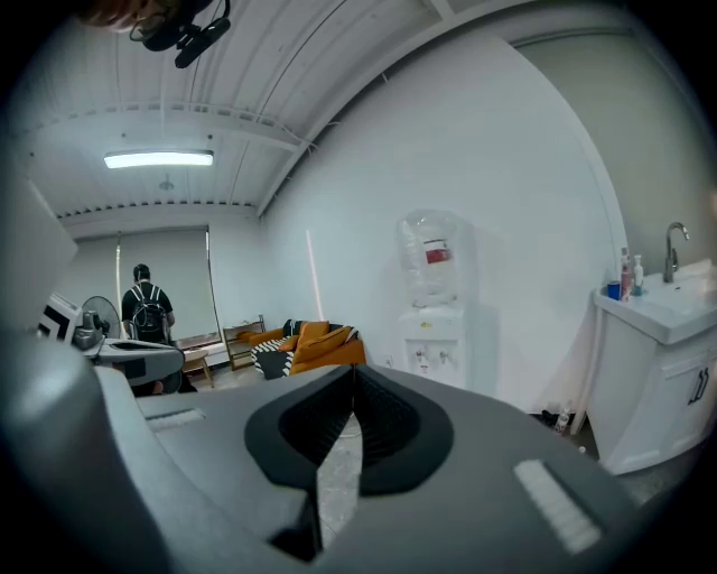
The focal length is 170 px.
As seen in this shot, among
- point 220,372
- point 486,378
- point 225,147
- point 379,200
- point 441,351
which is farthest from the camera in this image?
point 220,372

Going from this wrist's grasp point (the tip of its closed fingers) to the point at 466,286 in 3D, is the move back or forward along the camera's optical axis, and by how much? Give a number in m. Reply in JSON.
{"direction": "forward", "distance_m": 0.752}

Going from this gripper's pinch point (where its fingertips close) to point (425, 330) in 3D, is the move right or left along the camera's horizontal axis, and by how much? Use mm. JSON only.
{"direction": "right", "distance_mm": 331}

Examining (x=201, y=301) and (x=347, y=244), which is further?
(x=201, y=301)

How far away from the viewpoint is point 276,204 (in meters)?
2.483

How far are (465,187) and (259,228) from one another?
3.259 meters

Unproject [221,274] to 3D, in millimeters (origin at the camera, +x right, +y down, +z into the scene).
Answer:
(-2221, -141, 2421)

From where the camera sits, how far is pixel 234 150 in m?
1.480

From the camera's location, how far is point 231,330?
2.373m

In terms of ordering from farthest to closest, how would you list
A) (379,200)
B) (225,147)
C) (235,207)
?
(235,207)
(225,147)
(379,200)

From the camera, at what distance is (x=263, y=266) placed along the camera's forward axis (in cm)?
290.1

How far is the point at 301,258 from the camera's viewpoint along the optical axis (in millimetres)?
2057

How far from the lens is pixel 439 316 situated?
26.82 inches

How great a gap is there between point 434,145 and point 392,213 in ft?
1.782

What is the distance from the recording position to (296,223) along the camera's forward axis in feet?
6.804

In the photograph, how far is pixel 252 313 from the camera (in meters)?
2.669

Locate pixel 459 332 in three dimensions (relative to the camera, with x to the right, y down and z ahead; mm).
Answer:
(446, 210, 632)

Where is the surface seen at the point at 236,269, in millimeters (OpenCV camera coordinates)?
(-2022, -223, 2597)

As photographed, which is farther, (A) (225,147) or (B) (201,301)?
(B) (201,301)

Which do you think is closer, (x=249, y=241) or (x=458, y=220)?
(x=458, y=220)

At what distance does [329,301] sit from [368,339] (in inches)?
22.68

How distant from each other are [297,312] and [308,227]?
1.173 m

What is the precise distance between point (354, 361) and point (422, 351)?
2.613 feet

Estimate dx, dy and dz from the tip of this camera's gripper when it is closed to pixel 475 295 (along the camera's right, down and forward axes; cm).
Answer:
(68.5, 1.9, 72.1)

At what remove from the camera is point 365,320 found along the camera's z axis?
1.433 metres

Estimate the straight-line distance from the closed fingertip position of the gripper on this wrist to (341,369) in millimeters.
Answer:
8

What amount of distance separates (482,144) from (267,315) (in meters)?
3.425
